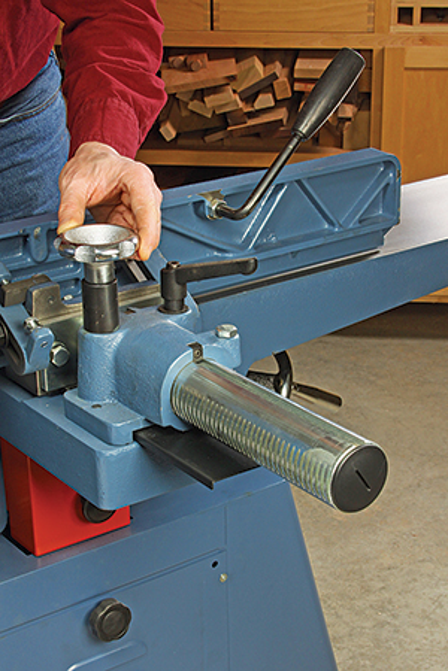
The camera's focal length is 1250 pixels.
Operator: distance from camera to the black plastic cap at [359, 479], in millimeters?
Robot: around 1025 millimeters
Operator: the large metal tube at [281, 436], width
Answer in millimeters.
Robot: around 59 millimeters
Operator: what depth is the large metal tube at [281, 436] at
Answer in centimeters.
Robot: around 105.2 centimeters
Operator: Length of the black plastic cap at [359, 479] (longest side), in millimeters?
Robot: around 60 millimeters
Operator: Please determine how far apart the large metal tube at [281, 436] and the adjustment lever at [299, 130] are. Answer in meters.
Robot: around 0.490 meters
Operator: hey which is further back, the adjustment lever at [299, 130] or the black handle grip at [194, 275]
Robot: the adjustment lever
